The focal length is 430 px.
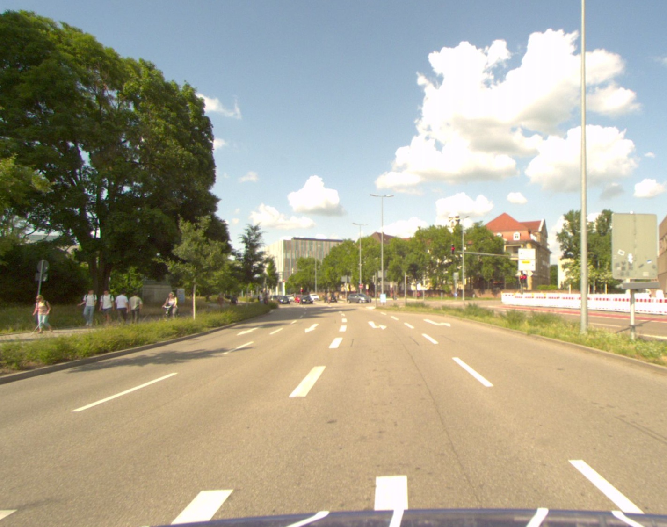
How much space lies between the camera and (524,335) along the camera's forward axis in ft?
41.8

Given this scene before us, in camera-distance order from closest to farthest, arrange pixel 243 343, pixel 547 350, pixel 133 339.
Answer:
pixel 547 350 < pixel 133 339 < pixel 243 343

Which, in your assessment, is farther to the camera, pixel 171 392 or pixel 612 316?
pixel 612 316

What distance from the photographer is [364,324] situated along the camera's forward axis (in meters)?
22.5

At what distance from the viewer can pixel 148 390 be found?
843 cm

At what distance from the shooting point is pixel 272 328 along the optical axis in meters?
22.8

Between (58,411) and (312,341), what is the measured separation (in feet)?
29.5

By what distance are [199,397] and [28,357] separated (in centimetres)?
616

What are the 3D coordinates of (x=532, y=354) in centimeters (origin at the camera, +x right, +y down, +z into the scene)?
(490, 223, 971)

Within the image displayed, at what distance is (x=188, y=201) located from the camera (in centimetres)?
3127

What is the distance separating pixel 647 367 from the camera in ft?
22.3

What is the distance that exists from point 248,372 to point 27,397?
3.81 metres

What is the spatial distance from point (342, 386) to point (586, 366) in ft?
16.3

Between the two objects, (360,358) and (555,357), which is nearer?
(555,357)

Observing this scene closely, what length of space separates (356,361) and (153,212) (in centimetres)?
2136

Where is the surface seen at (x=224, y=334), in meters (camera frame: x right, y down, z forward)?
(-4.81, 3.31, 20.35)

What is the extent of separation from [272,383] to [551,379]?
521 centimetres

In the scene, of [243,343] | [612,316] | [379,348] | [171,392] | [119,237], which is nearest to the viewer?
[171,392]

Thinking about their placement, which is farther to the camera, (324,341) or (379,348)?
(324,341)

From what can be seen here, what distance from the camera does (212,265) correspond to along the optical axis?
20.4 metres

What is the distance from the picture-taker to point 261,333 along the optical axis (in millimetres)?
19722

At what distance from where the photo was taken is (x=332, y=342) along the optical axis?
15.0 m

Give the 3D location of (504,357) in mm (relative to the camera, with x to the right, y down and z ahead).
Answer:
(4046, 2228, 9377)
